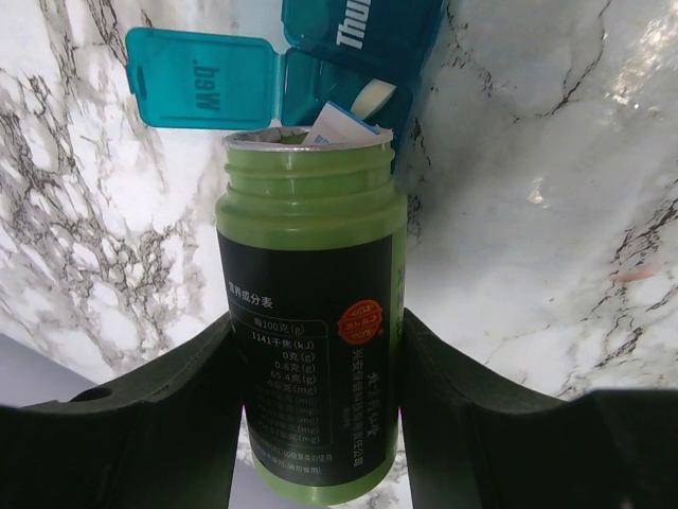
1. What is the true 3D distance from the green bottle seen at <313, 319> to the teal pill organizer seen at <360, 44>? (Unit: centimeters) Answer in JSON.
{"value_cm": 6.9}
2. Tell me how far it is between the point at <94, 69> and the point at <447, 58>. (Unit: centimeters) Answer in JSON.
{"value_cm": 14.7}
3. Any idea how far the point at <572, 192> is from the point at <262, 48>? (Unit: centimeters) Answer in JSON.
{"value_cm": 10.5}
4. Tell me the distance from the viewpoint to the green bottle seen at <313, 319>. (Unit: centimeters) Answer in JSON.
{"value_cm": 9.7}
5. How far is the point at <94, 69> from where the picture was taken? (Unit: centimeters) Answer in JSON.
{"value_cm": 17.4}
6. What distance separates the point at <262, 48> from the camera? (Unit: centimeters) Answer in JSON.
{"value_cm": 11.3}
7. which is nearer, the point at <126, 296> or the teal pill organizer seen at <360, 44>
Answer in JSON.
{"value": "teal pill organizer seen at <360, 44>"}
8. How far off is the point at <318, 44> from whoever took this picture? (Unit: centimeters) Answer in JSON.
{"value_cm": 10.7}
